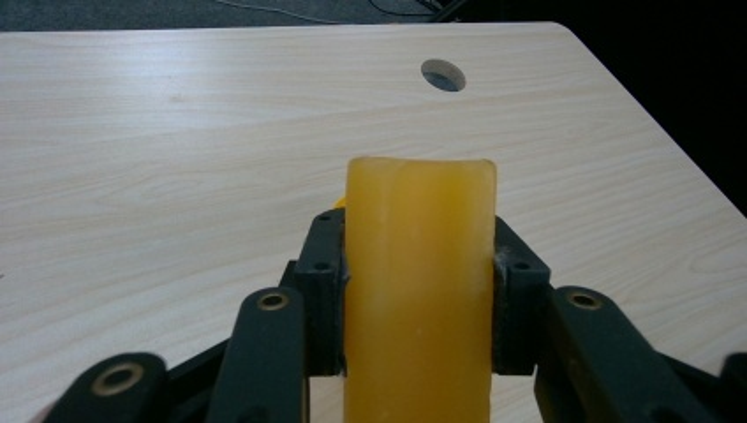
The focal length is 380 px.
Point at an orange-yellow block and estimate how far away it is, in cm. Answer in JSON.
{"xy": [421, 203], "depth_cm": 7.4}
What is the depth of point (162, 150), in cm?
25.8
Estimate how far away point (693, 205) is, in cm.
38.2
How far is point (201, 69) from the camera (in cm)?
30.2
